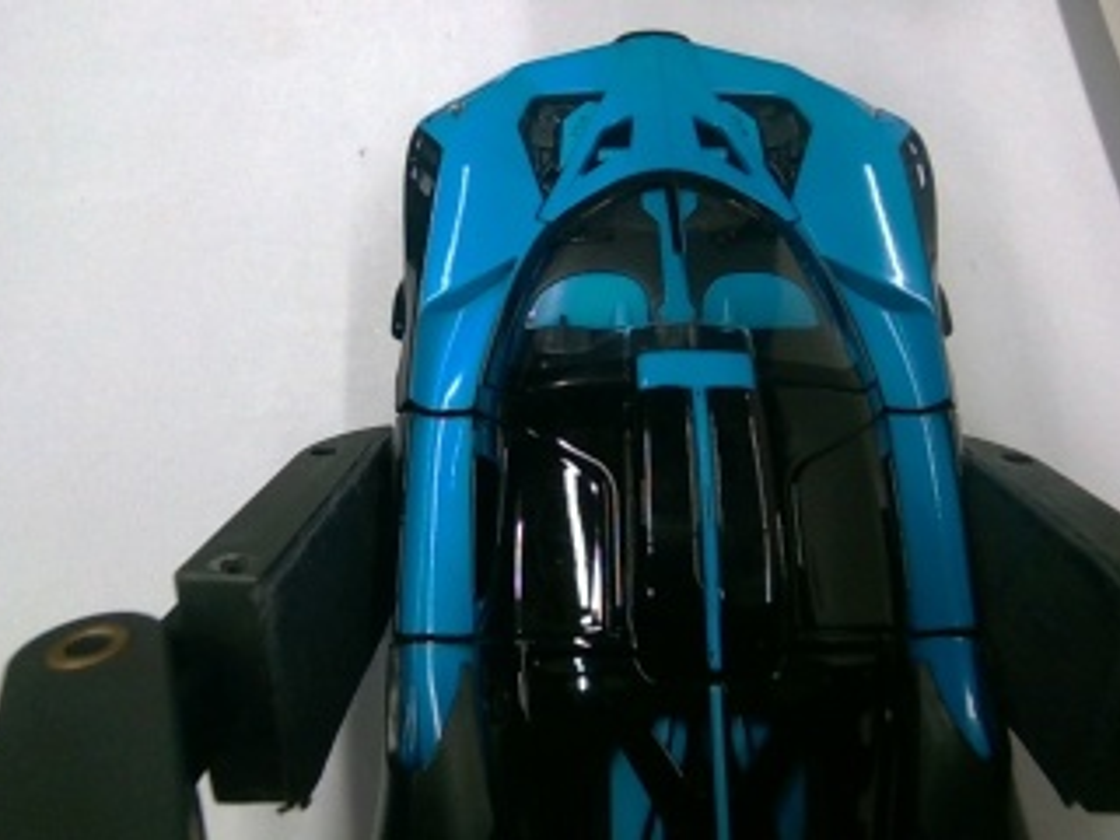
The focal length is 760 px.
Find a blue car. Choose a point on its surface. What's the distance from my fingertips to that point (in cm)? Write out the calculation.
Where the fingertips would meet: at (640, 464), depth ≈ 11.2 cm
Blue car: at (687, 666), depth ≈ 6.7 cm
Ahead = object depth − fingertip depth = 6.7 − 11.2 = -4.5 cm
Right of the fingertips ≈ 0.1 cm
Down from the fingertips ≈ 1.5 cm
Straight-line distance = √(ahead² + right² + down²) = √((-4.5)² + 0.1² + 1.5²) = 4.7 cm
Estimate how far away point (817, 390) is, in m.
0.077
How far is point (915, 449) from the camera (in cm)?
7.6
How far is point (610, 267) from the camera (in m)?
0.082
